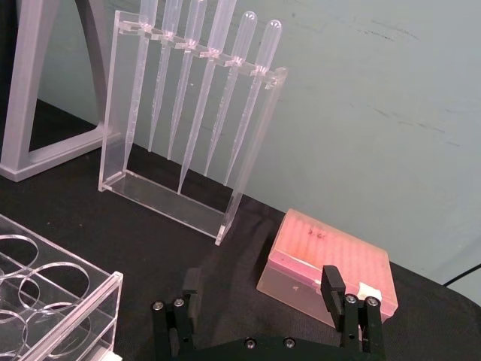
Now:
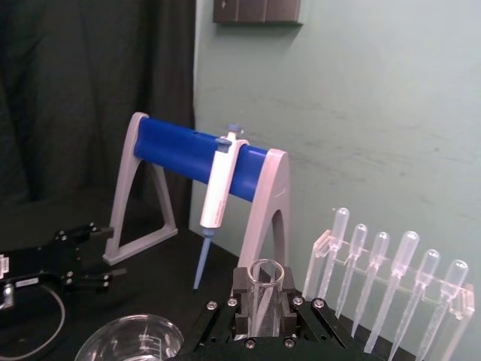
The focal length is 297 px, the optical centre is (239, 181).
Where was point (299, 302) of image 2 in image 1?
on the gripper
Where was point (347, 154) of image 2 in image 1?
[209, 17]
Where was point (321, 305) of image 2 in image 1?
on the gripper
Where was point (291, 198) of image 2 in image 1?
[148, 72]
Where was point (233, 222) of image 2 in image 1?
[81, 104]
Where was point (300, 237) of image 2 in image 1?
hidden
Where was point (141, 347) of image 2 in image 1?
out of view
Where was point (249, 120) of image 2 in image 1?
out of view
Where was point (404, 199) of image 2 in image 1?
hidden
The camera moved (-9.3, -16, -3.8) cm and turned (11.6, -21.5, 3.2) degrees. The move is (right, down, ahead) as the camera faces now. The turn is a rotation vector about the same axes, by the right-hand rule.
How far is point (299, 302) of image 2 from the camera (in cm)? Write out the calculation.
In image 1: it moves with the camera, so can't triangulate
Depth: about 13.4 cm
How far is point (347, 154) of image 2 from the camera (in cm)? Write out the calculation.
In image 1: (209, 17)
Lens distortion: small
Corrected for the turn = (209, 17) rotated by (-11.6, 21.5, -3.2) degrees = (314, 84)
Disparity in y = 84 - 154 = -70 px
Pixels from centre = 84 - 181 = -97 px
Depth = (focal length * move down - pixels from centre * move ahead) / disparity = (297 * (-16) - (-97) * (-3.8)) / (-70) = (-4752 - 368.6) / (-70) = -5120.6 / (-70) = 73.2 cm
